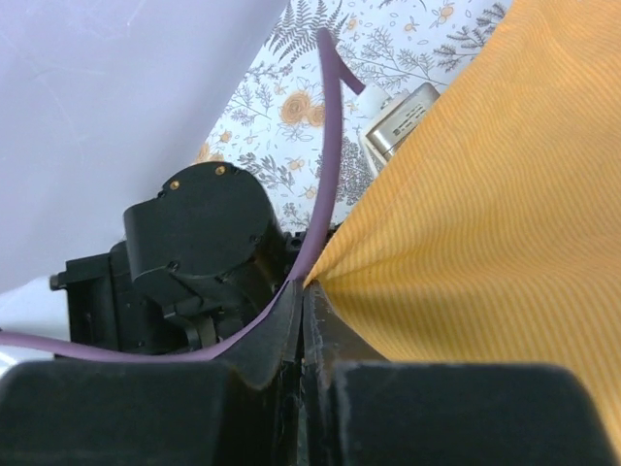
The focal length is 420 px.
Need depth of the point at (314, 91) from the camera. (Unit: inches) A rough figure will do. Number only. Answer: 21
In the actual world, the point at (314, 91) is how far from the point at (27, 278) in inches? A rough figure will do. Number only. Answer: 19
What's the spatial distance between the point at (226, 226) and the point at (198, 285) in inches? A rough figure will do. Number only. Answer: 1
